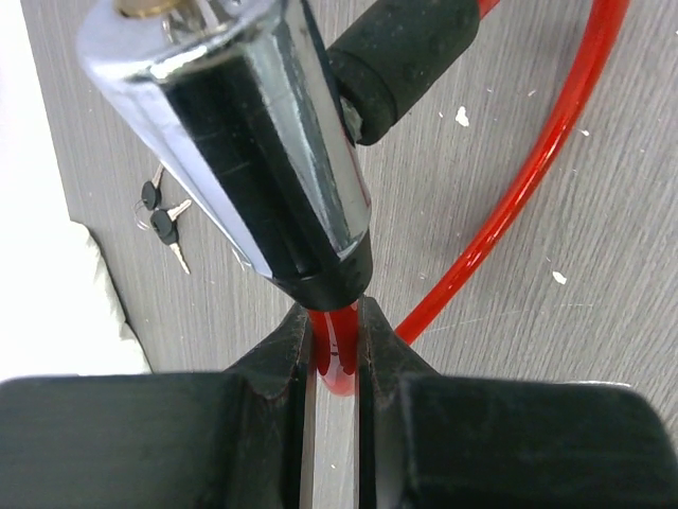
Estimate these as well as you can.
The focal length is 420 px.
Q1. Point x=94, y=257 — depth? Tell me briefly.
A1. Its depth is about 529 mm.

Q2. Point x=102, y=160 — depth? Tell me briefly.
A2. Its depth is about 468 mm.

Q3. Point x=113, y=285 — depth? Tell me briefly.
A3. Its depth is about 560 mm.

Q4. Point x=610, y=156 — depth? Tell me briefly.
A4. Its depth is about 202 mm.

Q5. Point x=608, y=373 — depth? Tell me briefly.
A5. Its depth is about 238 mm.

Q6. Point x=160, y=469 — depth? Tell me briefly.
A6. Its depth is about 30 mm.

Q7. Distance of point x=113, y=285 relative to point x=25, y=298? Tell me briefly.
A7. roughly 135 mm

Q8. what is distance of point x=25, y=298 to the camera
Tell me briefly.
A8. 575 mm from the camera.

